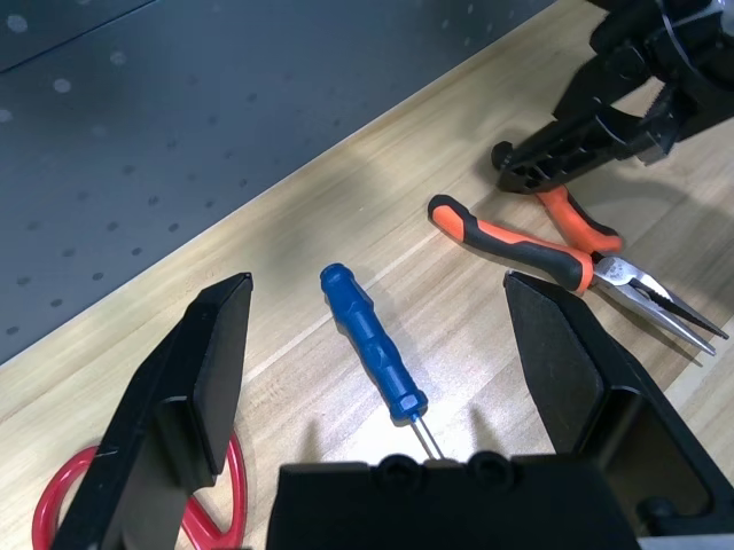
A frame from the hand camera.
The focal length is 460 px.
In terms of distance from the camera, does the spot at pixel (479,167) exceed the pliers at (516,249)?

Yes.

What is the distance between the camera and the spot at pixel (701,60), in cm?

17.5 centimetres.

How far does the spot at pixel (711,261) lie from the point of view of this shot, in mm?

250 millimetres.

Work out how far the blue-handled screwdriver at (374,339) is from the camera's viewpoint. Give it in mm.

227 millimetres.

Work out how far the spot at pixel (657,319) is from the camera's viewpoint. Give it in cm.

23.0 centimetres.

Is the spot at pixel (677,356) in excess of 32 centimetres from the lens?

No.

